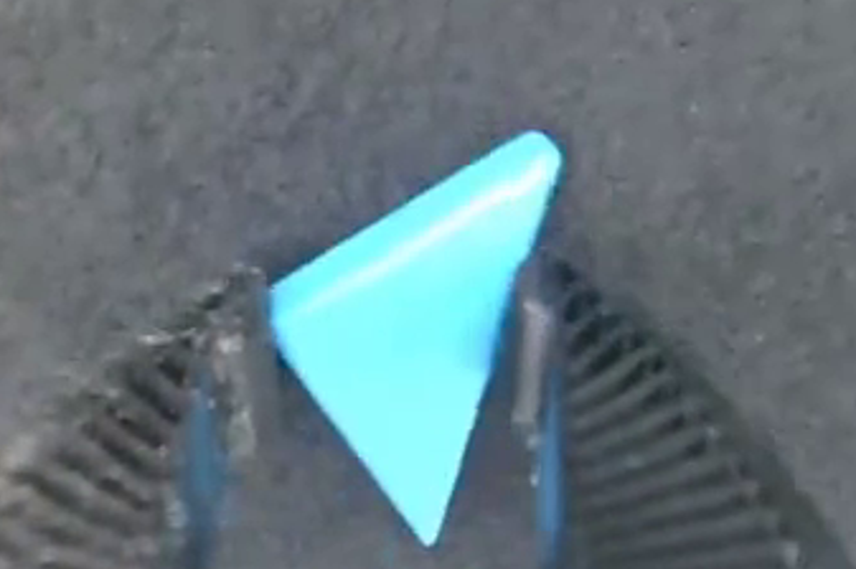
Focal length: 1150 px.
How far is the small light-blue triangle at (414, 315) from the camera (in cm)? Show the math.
Real size ≈ 2.3 cm
Opposite edges: (291, 275), (496, 343)
Size in pixels = √((496 − 291)² + (343 − 275)²) = 216 px
Distance from the camera = focal length × real size ÷ size in pixels = 1150 × 2.3 ÷ 216 = 12.2 cm
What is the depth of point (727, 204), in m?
0.13
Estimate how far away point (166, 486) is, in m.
0.09
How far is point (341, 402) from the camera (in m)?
0.12
